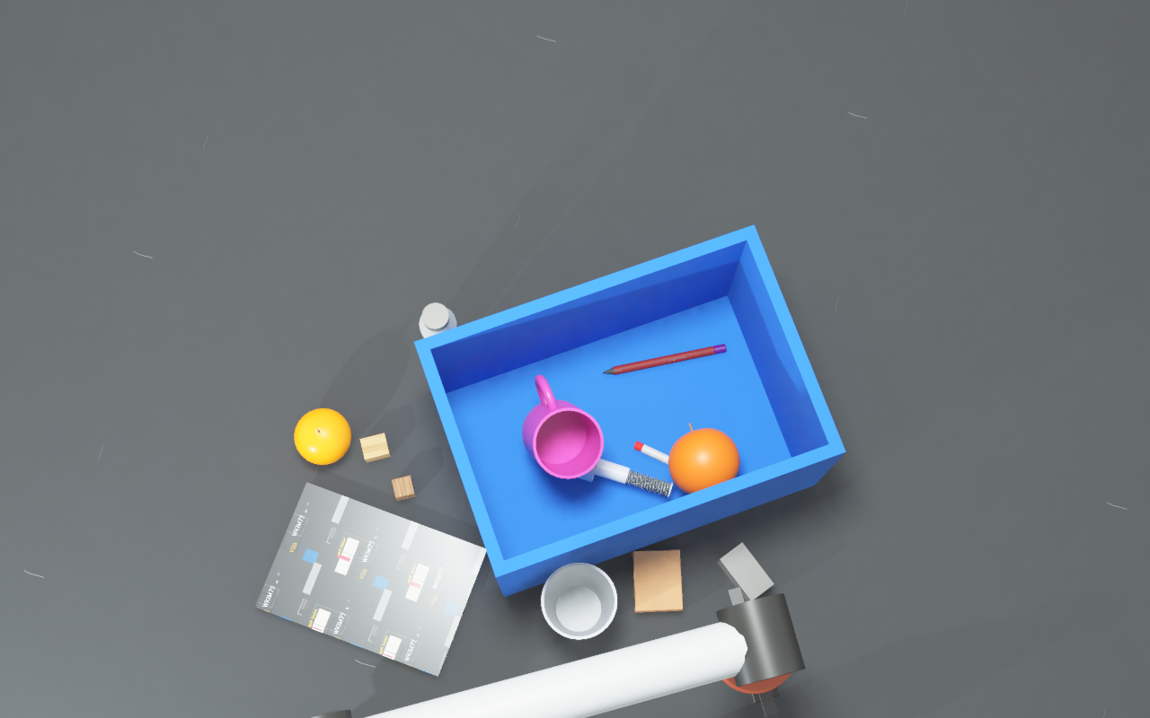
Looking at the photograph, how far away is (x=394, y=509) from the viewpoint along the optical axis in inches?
73.28

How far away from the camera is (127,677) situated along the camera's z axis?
1.816m

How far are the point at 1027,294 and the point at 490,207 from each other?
65.0 centimetres

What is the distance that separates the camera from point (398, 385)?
74.63 inches

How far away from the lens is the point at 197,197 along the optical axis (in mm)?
1949

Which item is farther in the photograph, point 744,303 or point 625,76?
point 625,76

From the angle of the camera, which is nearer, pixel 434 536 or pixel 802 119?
pixel 434 536

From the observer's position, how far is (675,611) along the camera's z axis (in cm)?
183.5

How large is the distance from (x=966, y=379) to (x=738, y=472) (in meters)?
0.308

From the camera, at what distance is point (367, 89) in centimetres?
198.2

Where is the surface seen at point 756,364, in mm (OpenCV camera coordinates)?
(212, 7, 1892)

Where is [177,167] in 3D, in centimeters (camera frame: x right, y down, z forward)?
(-48.2, -23.3, 195.8)

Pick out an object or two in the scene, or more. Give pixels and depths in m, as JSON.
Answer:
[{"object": "pen", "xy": [667, 360], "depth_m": 1.890}, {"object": "block", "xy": [745, 572], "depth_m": 1.812}]

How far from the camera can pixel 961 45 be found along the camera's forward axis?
1.999m

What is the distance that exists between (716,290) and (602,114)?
0.902ft

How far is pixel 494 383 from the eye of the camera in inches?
74.54

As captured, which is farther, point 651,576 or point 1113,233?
point 1113,233
